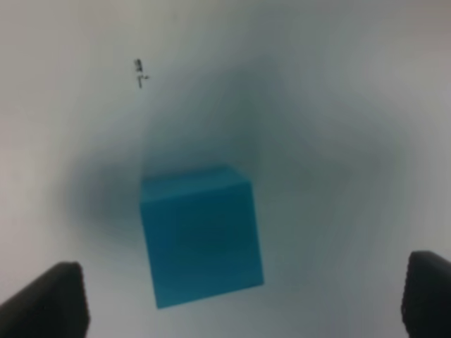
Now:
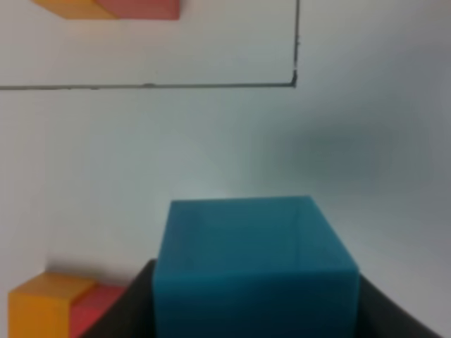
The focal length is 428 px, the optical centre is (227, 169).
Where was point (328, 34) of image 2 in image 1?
out of view
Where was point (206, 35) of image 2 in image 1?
out of view
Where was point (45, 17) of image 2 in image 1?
out of view
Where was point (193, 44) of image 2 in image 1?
out of view
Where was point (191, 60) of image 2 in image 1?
out of view
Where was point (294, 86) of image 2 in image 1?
out of view
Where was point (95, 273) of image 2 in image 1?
on the gripper
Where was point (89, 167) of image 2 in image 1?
out of view
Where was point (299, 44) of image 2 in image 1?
out of view
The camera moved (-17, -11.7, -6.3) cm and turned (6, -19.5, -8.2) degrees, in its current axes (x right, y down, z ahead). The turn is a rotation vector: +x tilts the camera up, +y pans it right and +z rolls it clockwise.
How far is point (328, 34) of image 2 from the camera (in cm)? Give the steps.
Match in image 1: out of view, so can't triangulate
Depth by eye ~ 26.5 cm
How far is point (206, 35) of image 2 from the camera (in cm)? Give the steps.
Match in image 1: out of view, so can't triangulate
Depth by eye ~ 27.8 cm
